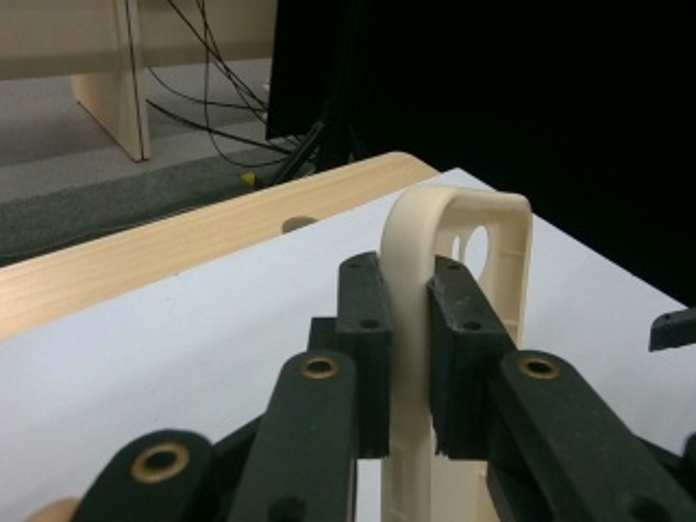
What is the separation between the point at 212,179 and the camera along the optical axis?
1.715 metres

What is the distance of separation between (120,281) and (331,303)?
0.182 m

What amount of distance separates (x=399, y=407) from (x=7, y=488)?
0.261 meters

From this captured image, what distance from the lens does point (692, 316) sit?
26.1 centimetres

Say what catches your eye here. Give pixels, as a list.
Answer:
- case [455, 233]

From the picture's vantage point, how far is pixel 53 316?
1.214ft

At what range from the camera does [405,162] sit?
661 millimetres

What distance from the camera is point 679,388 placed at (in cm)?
39.0

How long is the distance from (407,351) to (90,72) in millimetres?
1692

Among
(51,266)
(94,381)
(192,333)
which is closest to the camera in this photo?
(94,381)

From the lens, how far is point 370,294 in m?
0.092

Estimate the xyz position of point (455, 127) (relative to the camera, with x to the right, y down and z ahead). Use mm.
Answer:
(280, -347, 1217)

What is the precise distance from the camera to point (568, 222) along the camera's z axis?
3.434ft

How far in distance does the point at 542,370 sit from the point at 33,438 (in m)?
0.305

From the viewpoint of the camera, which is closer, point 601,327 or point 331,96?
point 601,327

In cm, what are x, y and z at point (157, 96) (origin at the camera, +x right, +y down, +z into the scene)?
(-84.2, -72.9, 211.0)

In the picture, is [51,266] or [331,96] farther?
[331,96]

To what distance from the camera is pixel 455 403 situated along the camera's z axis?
0.079 meters
